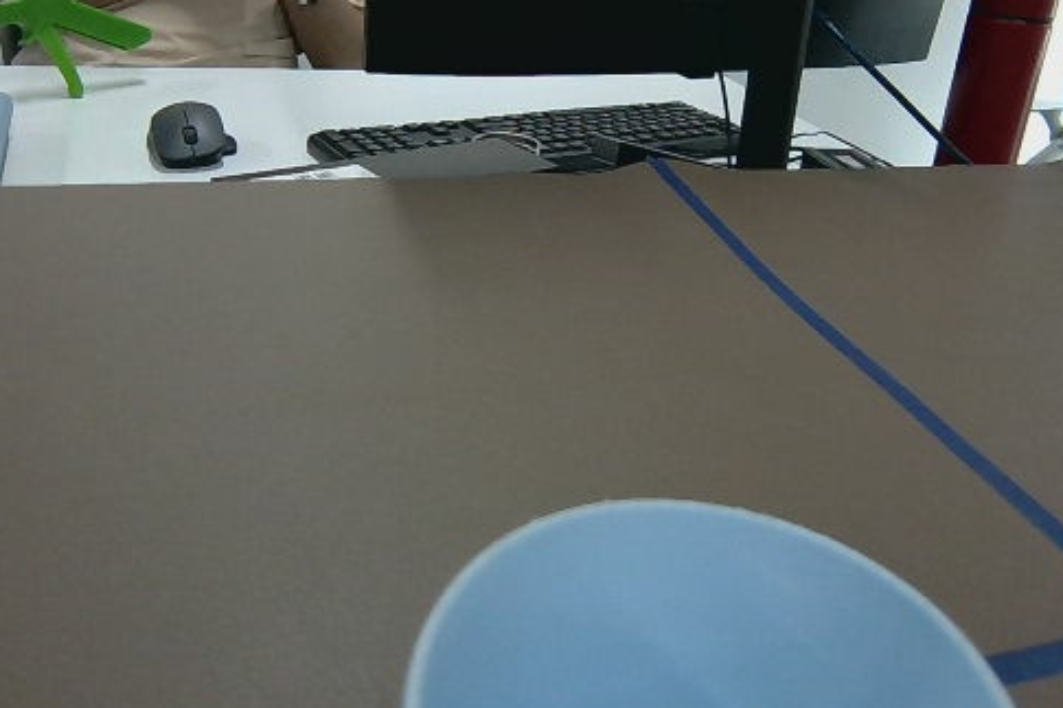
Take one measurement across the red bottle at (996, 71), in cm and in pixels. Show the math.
Physical span ~ 6.2 cm
Endpoints: (956, 62), (1037, 81)
Span in pixels = sqrt((1037 - 956)**2 + (81 - 62)**2) = 83 px
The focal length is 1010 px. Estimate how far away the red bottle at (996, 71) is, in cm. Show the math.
Depth = focal length * physical span / span in pixels = 1010 * 6.2 / 83 = 75.4 cm
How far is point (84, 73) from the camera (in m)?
1.095
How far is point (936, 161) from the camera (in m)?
0.832
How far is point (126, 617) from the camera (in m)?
0.255
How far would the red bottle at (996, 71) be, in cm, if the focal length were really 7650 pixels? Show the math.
Depth = focal length * physical span / span in pixels = 7650 * 6.2 / 83 = 571.4 cm
